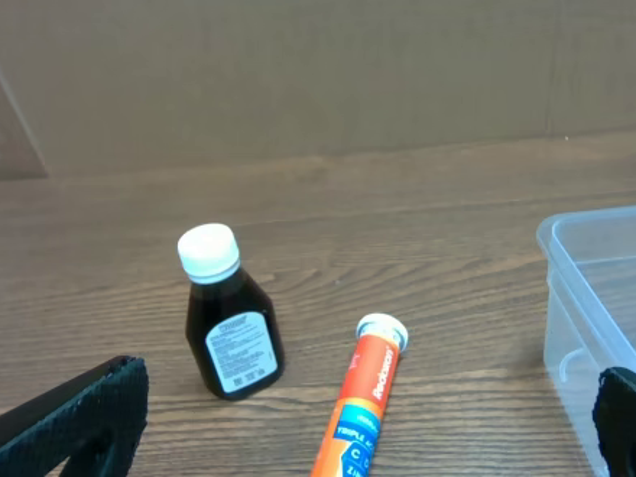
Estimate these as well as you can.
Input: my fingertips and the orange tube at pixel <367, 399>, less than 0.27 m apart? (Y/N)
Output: Y.
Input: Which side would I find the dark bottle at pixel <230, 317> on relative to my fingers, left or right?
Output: left
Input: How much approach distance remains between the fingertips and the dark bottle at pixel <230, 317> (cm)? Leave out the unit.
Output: 14.2
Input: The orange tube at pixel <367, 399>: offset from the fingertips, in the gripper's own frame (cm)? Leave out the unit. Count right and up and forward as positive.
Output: (-0.1, -12.8, 11.5)
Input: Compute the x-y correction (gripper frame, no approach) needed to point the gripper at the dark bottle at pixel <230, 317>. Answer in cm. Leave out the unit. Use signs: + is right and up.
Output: (-7.8, -9.4)
